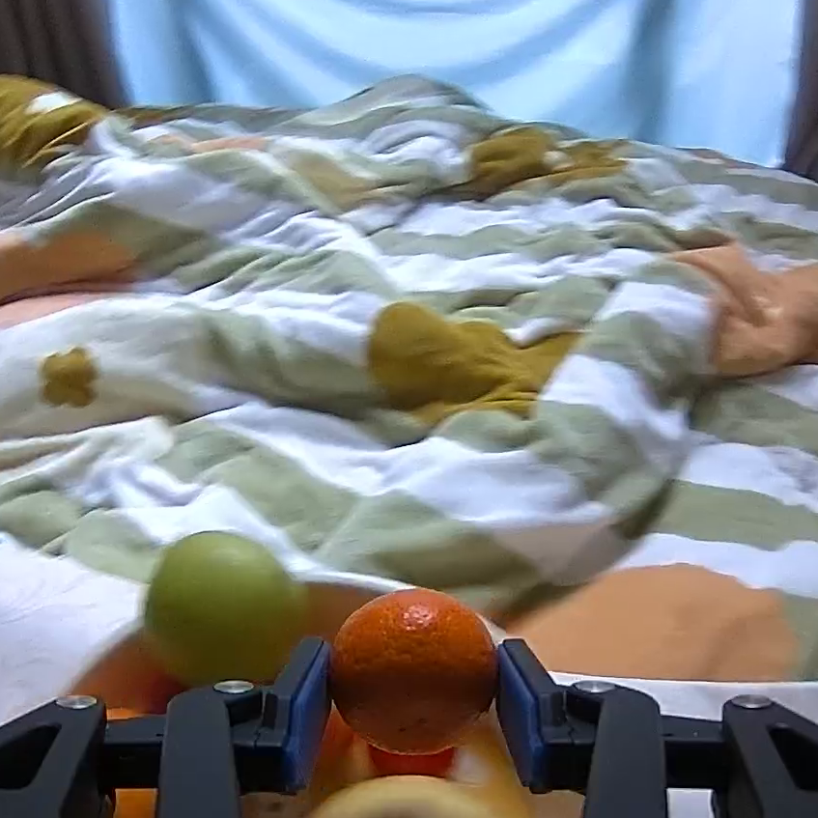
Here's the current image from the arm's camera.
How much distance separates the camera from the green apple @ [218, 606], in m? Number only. 0.204
